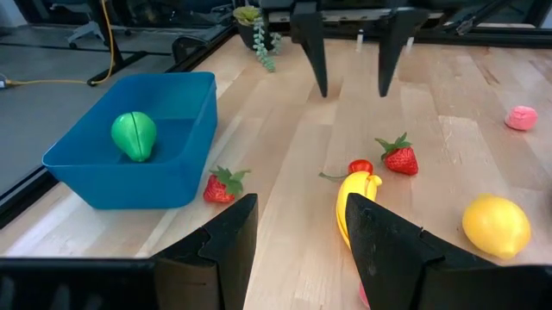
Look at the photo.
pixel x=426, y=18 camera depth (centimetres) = 25.0
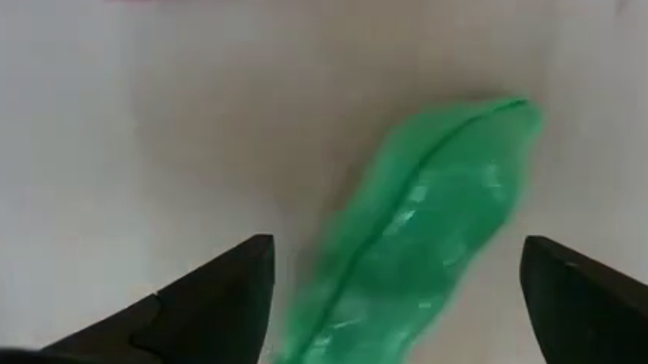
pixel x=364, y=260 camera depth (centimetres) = 9.2
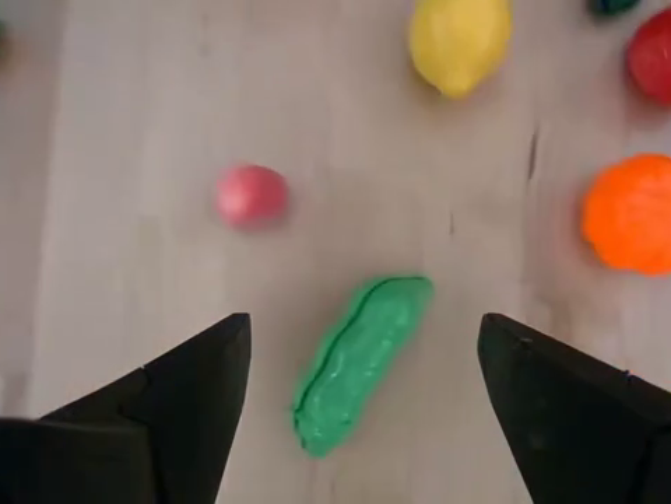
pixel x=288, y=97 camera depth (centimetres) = 22.0
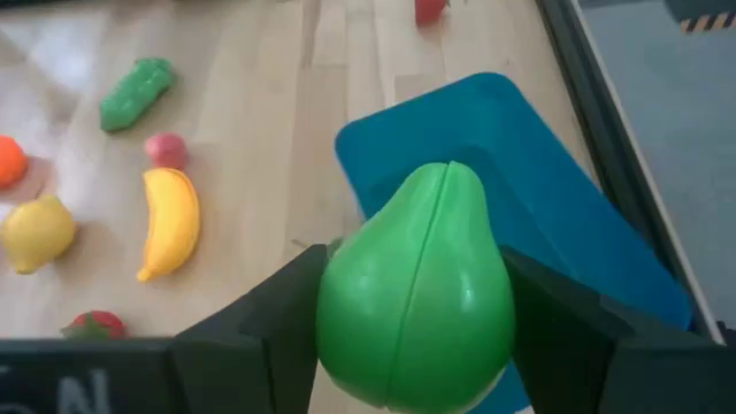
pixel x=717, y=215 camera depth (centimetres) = 97.6
